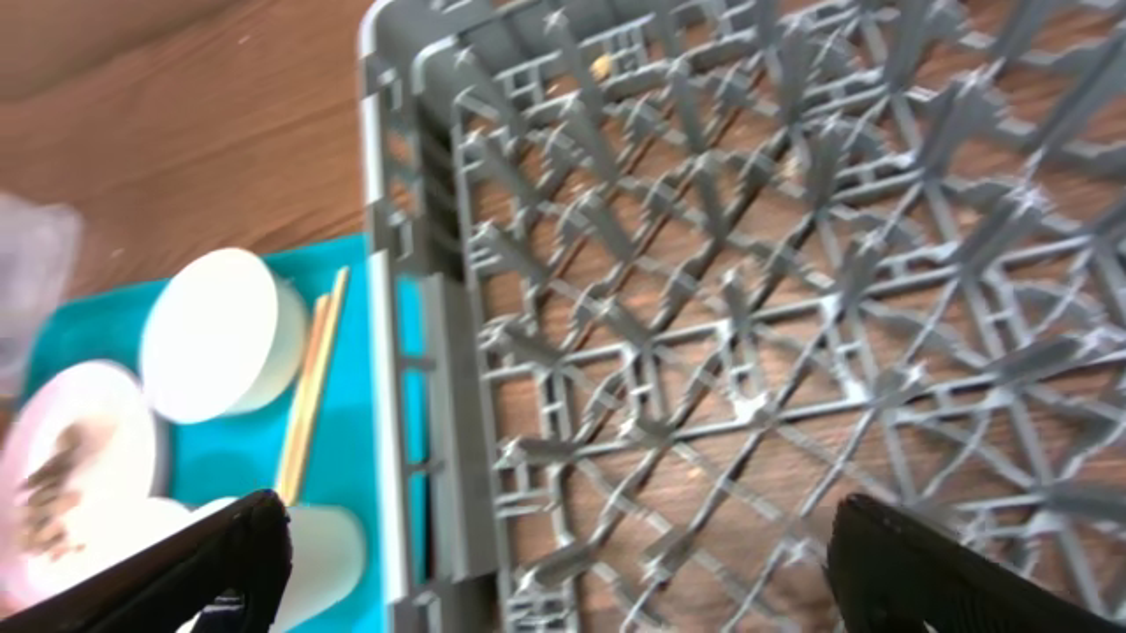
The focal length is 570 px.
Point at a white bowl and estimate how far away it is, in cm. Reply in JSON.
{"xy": [229, 322], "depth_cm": 39.8}
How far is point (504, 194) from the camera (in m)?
0.383
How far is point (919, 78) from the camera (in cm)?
30.5
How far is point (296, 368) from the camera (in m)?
0.405
